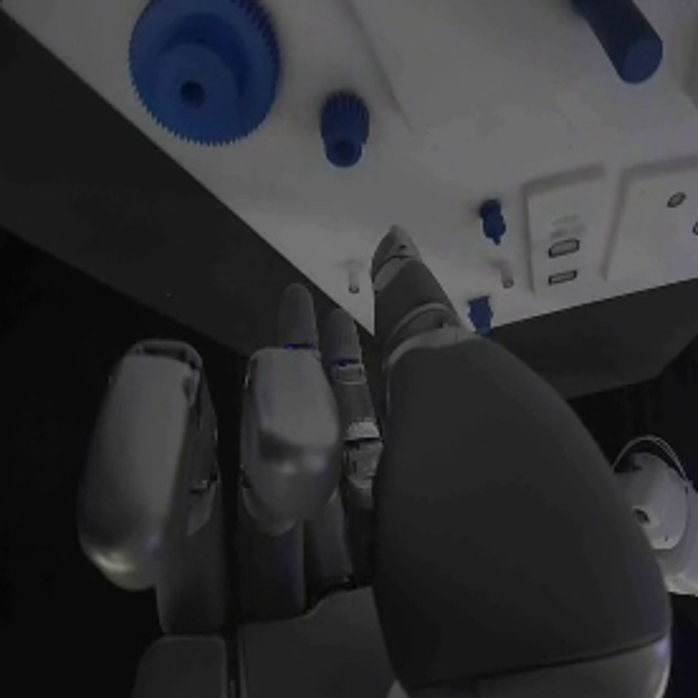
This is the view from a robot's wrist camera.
Estimate the camera's range to the spot at (623, 185). Give it in m. Reply in plain English. Answer: The camera is separated from the spot at (623, 185) by 0.154 meters.
Depth estimate for the spot at (673, 165), please. Give it in m. Reply in plain English. Answer: The distance between the lens and the spot at (673, 165) is 0.131 meters.
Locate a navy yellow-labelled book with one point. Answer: I can't see the navy yellow-labelled book here.
